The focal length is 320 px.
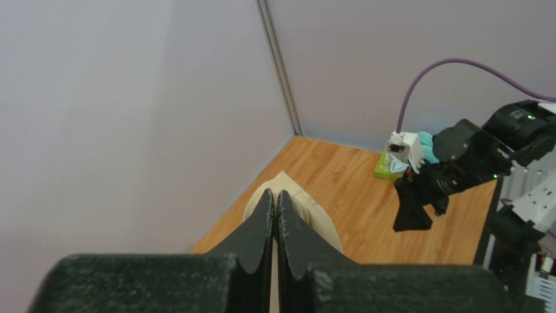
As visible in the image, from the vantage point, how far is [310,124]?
1.241 m

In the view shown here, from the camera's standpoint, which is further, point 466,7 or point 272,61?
point 272,61

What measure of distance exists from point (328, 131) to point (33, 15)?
91.8cm

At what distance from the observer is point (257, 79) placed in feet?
3.539

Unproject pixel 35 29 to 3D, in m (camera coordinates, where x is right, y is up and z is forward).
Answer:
(-0.449, 0.235, 0.579)

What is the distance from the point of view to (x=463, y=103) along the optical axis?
85.4 centimetres

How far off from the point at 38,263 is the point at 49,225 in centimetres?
8.2

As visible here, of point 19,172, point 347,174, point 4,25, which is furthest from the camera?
point 347,174

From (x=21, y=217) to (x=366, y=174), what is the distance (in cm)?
90.0

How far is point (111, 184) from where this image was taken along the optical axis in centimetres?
74.4

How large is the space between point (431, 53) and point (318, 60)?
13.48 inches

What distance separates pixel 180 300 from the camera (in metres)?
0.030

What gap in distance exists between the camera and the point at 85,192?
0.701 m

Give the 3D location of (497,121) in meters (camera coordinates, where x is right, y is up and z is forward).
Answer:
(0.335, 0.053, 0.481)

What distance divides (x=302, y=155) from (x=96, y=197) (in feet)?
2.298

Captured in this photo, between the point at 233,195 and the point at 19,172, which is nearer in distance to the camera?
the point at 19,172

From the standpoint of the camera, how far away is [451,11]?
0.728 m

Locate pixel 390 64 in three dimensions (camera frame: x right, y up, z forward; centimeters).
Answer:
(31.9, 26.1, 89.7)

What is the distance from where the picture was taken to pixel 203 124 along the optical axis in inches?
36.72

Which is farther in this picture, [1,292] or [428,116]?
[428,116]

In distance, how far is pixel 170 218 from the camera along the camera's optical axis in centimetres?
90.1

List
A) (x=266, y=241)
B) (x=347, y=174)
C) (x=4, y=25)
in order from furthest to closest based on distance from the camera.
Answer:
(x=347, y=174)
(x=4, y=25)
(x=266, y=241)

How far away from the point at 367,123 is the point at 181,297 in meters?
1.104
